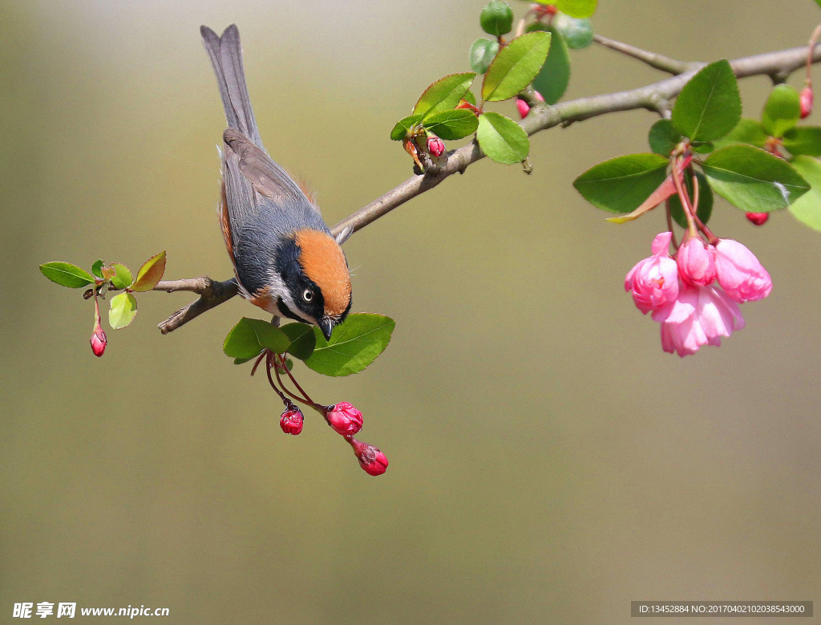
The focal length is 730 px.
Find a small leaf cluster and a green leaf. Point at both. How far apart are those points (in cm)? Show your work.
Small leaf cluster: pixel (694, 140), depth ≈ 20.8 cm
Green leaf: pixel (754, 178), depth ≈ 20.3 cm
Difference in the image plane ≈ 1.9 cm
Depth difference = 20.8 − 20.3 = 0.5 cm
Straight-line distance = √(difference in the image plane² + depth difference²) = √(1.9² + 0.5²) = 2.0 cm
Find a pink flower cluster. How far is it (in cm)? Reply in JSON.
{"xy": [696, 290], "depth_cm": 20.9}
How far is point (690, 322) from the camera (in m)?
0.21
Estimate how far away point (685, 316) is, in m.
0.21
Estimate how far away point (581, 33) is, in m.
0.26
